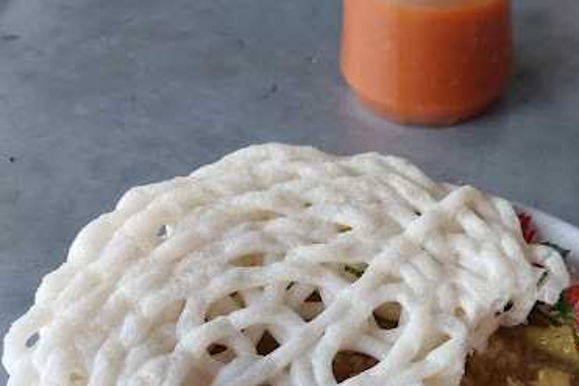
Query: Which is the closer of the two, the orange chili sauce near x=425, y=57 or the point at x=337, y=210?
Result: the point at x=337, y=210
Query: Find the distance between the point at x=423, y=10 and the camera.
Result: 56.3cm
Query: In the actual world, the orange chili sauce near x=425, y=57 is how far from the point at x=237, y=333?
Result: 20.3cm
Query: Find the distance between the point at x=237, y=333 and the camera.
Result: 41.7cm
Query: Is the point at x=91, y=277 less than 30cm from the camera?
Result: no
